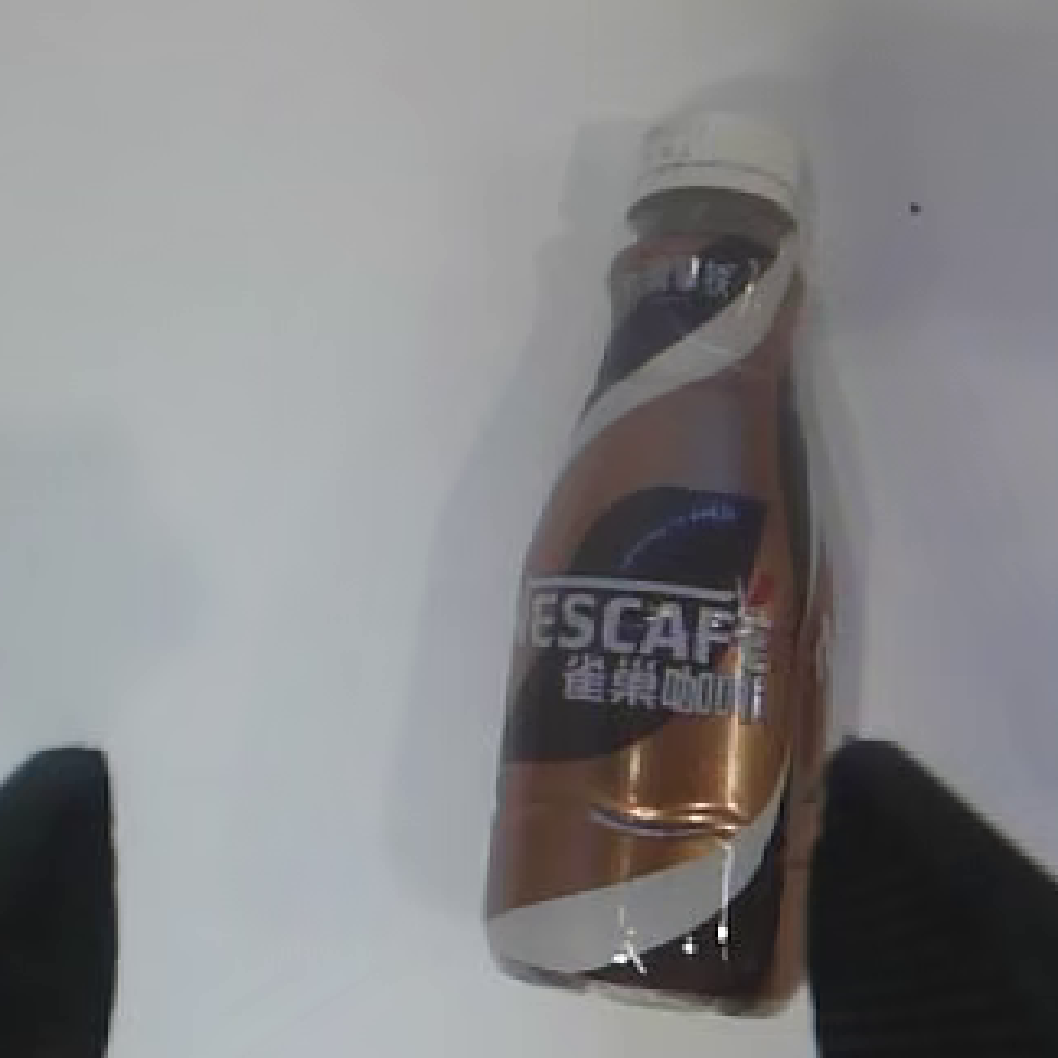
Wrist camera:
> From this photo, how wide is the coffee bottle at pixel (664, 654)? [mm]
54 mm
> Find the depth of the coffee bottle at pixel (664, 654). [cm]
27.1 cm
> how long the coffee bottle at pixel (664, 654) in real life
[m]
0.162 m
